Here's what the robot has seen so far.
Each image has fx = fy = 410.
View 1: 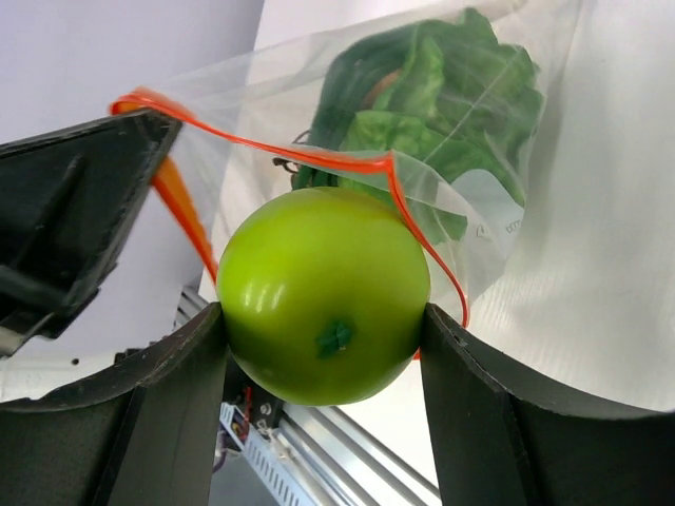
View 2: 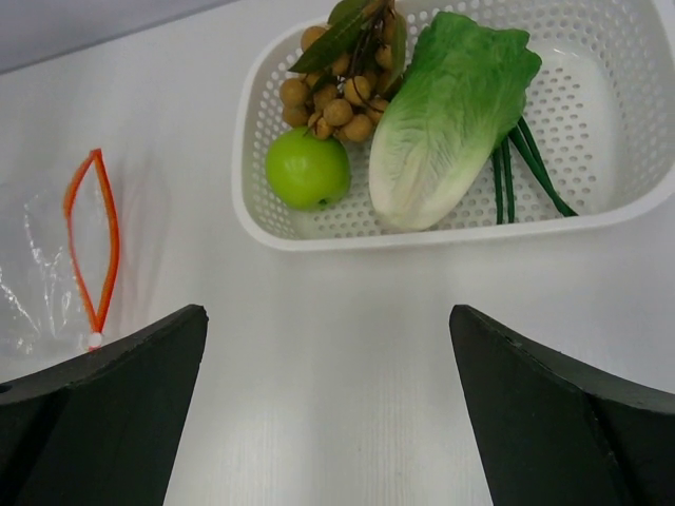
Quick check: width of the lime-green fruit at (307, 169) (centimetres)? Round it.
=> About 8 cm
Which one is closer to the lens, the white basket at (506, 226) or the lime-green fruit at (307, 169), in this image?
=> The white basket
